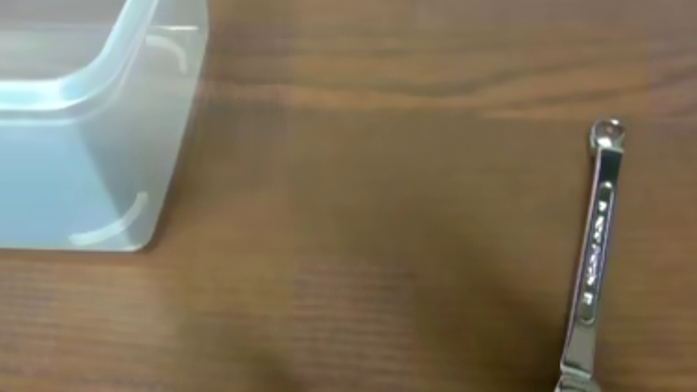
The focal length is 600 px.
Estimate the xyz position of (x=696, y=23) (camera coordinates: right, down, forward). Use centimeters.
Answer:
(19.4, -9.7, 36.4)

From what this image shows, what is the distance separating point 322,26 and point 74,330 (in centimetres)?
22.1

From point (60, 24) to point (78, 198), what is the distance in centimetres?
19.0

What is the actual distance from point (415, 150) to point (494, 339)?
0.332 ft

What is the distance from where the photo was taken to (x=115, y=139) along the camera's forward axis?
19.8 centimetres

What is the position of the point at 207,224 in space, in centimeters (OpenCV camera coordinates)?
(-6.2, 1.3, 26.0)

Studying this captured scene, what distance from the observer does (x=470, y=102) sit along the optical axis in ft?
1.037

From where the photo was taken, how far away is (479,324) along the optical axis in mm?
233

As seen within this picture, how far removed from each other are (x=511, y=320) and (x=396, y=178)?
83mm

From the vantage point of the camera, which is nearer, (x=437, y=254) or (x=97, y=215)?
(x=97, y=215)

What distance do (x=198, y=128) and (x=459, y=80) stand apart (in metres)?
0.138

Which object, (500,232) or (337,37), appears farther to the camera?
(337,37)

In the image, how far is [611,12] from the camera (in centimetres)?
37.0

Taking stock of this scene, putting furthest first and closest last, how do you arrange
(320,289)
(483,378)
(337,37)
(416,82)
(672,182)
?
(337,37)
(416,82)
(672,182)
(320,289)
(483,378)

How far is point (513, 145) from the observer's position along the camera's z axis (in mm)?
297

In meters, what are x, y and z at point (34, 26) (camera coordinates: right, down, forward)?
(-0.190, -0.102, 0.350)

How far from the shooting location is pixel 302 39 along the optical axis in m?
0.348

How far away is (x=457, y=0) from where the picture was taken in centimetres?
37.4

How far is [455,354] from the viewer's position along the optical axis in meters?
0.225

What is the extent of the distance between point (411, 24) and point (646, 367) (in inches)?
8.71

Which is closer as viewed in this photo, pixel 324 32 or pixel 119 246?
pixel 119 246

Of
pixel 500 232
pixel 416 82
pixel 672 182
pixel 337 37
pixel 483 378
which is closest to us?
pixel 483 378

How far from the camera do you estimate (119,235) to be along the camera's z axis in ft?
0.773
